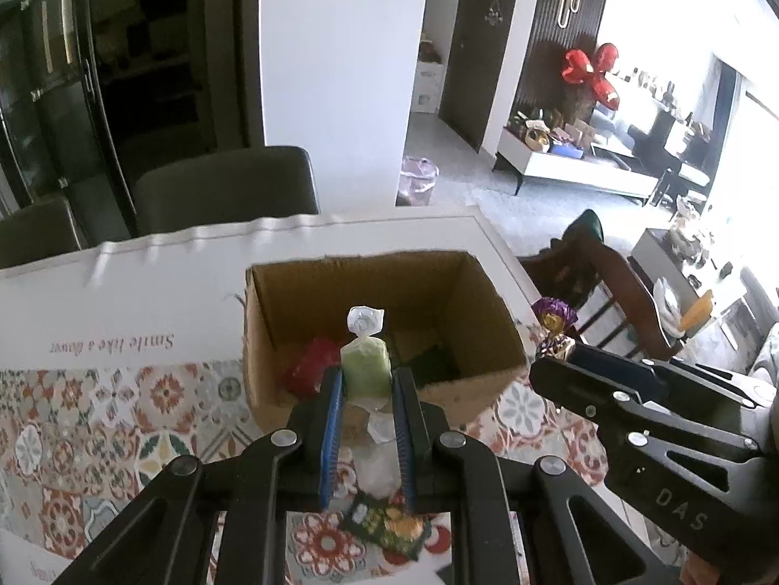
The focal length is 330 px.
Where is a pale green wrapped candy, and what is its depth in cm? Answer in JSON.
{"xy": [365, 368], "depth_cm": 11.8}
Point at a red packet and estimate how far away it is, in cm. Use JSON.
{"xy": [313, 364], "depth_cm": 36.5}
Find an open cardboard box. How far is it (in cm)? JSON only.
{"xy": [484, 298], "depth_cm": 32.2}
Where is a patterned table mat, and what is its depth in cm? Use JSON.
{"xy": [102, 428], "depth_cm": 30.3}
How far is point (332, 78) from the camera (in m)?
1.036
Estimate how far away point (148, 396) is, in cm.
34.7
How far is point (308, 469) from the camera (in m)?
0.073
